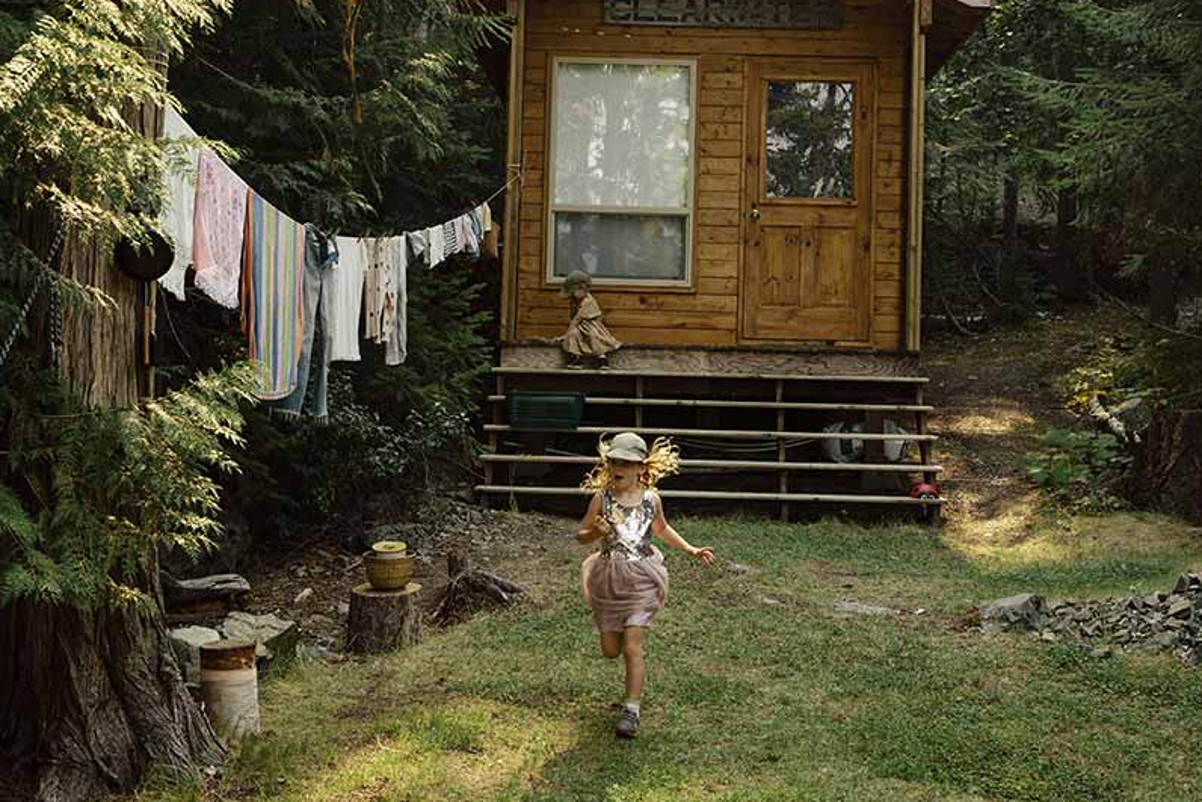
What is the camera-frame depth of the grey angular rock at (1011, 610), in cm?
734.8
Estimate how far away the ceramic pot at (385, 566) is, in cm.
686.3
